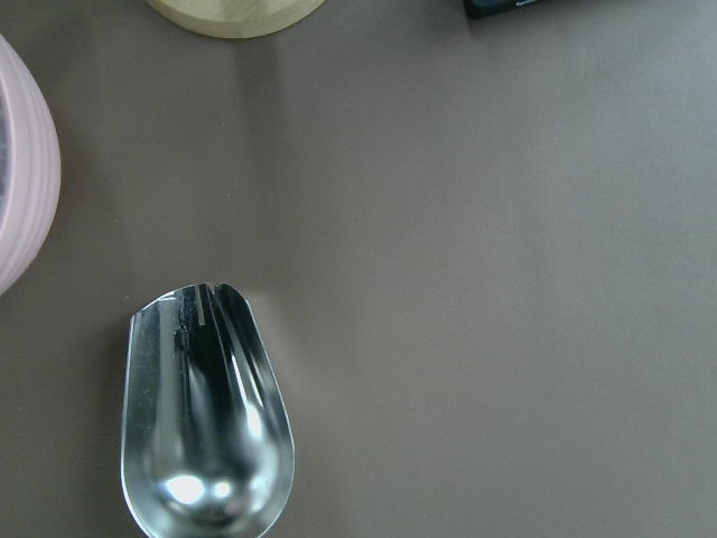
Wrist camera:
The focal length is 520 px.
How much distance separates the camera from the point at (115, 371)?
12.7 inches
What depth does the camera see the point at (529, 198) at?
12.3 inches
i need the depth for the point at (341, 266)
12.5 inches
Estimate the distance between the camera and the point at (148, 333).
12.0 inches
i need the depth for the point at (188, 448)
11.8 inches
